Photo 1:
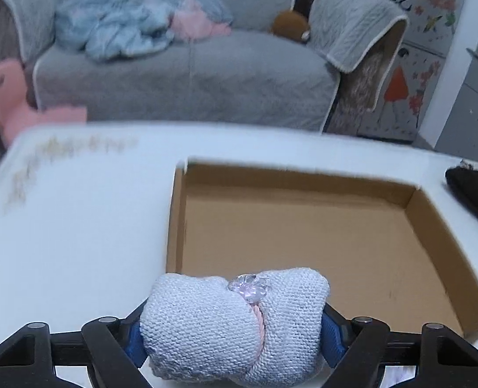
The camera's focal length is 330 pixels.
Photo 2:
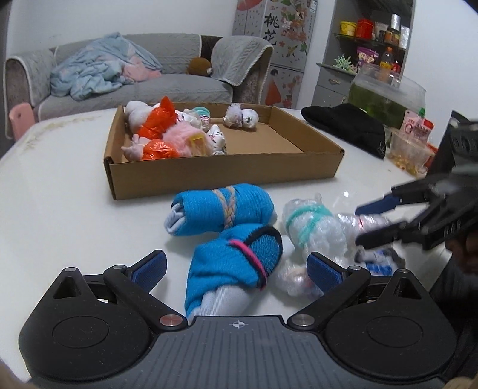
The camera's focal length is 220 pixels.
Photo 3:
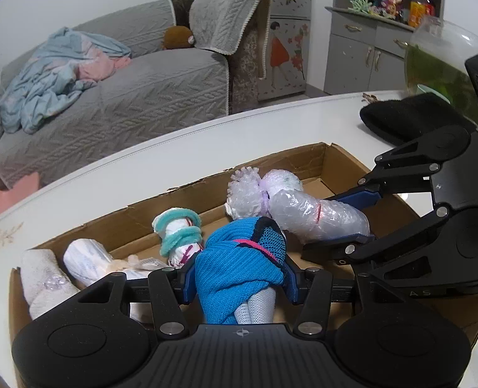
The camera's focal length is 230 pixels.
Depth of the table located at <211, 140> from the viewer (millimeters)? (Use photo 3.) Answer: It's 317 millimeters away.
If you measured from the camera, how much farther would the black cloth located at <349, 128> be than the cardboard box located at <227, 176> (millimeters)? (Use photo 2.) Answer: Roughly 254 millimeters.
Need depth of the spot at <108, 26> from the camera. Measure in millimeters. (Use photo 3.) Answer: It's 955 millimeters away.
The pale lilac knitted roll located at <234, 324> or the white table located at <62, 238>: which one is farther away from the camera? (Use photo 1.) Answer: The white table, I'd say.
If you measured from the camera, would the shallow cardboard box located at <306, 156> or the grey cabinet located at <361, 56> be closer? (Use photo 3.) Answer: The shallow cardboard box, it seems.
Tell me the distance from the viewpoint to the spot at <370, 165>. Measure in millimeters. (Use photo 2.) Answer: About 431 millimeters.
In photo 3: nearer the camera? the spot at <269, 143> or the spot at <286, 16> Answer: It looks like the spot at <269, 143> is nearer.
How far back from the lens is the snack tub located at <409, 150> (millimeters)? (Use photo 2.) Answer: Somewhere near 443 millimeters.
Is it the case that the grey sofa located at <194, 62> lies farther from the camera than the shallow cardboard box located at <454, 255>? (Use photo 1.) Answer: yep
